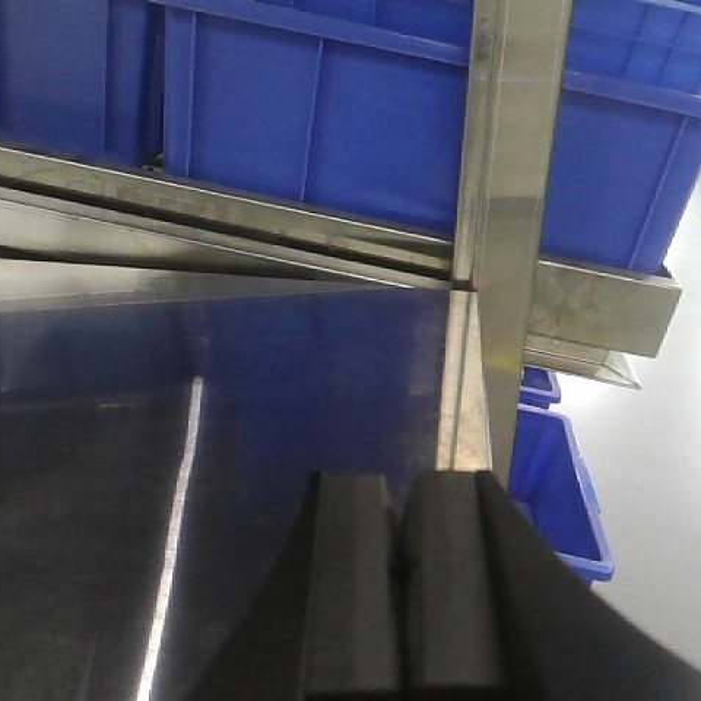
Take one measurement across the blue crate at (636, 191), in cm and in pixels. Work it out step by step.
True span: about 14.7 cm
Edges: (623, 267), (655, 87)
Span in pixels = sqrt((655 - 623)^2 + (267 - 87)^2) = 183 px
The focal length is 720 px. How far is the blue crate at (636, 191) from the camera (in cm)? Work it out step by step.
Distance = focal length * true span / span in pixels = 720 * 14.7 / 183 = 57.8 cm
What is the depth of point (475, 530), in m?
0.101
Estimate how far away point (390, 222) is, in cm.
62.7
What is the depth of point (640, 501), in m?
1.715
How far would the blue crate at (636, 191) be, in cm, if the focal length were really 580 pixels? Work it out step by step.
Distance = focal length * true span / span in pixels = 580 * 14.7 / 183 = 46.6 cm
